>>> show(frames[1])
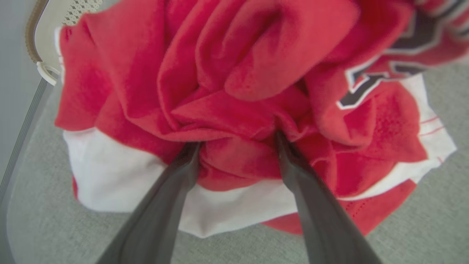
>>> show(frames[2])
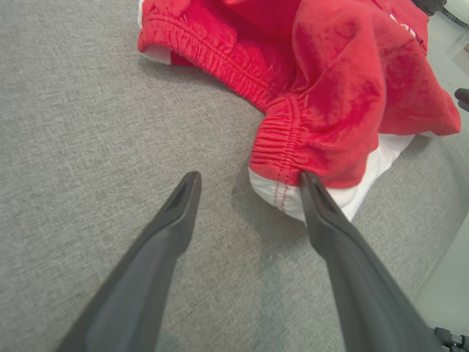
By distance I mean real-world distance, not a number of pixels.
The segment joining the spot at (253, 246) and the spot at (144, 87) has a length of 0.111 metres.
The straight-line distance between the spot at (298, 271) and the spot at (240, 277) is 0.034 metres.
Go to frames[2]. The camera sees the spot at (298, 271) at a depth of 0.134 metres.
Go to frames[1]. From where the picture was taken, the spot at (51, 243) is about 0.104 metres away.
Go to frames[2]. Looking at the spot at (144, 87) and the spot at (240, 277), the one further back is the spot at (144, 87).
